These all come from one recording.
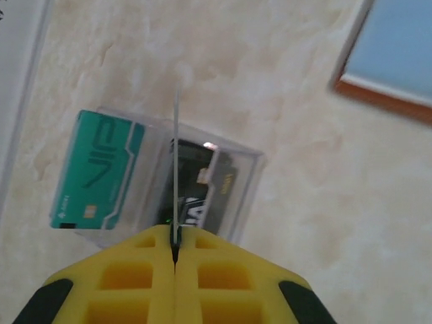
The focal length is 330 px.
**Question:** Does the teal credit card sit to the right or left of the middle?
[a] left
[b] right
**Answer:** [a]

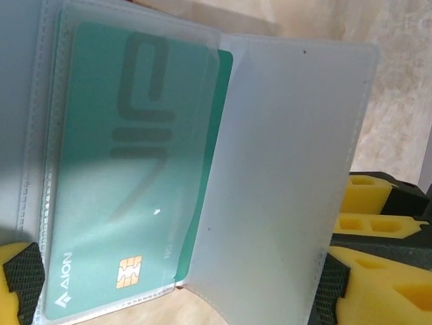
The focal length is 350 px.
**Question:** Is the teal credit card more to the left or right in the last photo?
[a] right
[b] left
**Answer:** [b]

